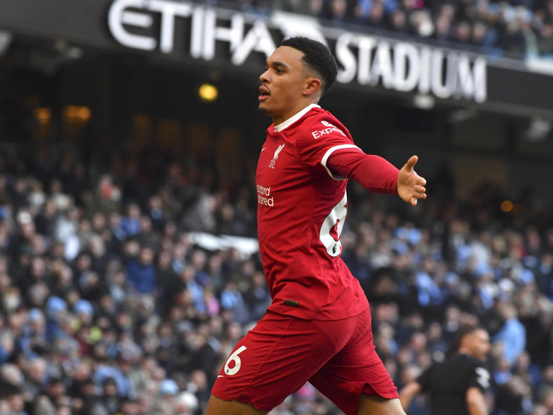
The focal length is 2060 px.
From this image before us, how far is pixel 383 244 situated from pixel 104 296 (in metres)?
11.0

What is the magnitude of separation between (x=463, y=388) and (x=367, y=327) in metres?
6.13

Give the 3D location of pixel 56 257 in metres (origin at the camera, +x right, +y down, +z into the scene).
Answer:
(-2.79, 0.63, 26.02)

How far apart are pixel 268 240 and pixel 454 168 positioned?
39370 mm

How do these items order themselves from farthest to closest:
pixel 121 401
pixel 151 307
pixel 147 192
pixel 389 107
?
pixel 389 107
pixel 147 192
pixel 151 307
pixel 121 401

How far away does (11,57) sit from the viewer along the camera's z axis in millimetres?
38690

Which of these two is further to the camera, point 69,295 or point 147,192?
point 147,192

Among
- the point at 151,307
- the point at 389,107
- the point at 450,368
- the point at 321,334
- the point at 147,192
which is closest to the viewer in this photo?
the point at 321,334

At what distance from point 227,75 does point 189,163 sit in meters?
2.29

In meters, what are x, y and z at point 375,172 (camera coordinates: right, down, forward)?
(0.38, -0.14, 8.00)

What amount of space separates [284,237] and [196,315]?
18.3 meters

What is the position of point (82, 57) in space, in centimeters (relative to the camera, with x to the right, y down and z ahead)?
(-343, -266, 3647)

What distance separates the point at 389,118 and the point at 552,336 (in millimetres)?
14430

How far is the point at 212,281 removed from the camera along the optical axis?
2977 cm

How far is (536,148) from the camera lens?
51.4 metres

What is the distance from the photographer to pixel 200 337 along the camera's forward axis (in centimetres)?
2588

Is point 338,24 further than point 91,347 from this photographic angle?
Yes

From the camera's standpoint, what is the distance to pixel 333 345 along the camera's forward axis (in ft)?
29.8

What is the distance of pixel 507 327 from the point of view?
3262 centimetres

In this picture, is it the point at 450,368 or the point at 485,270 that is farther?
the point at 485,270

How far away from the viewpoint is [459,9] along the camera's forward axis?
40717mm

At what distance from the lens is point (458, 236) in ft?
129

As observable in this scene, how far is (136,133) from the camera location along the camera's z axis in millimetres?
42783
